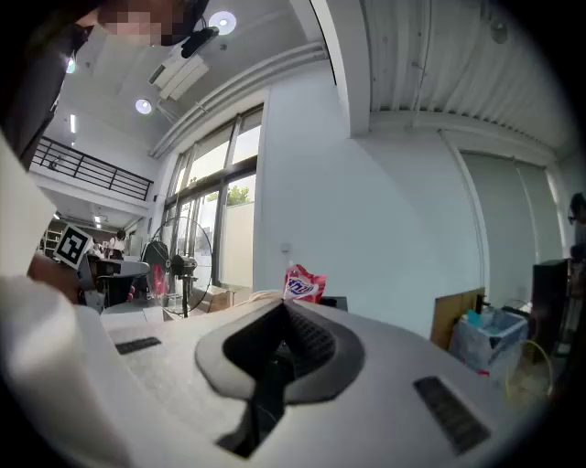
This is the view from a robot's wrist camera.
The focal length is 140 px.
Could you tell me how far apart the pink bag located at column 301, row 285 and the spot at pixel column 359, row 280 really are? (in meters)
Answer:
0.700 meters.
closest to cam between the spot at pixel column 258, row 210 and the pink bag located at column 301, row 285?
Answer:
The pink bag located at column 301, row 285.
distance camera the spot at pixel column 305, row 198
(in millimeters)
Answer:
1338 millimeters.
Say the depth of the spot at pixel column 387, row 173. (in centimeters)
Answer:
106.7 centimeters.
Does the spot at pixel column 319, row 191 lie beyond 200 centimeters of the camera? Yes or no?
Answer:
No.
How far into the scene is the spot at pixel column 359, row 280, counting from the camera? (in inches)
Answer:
41.0 inches.
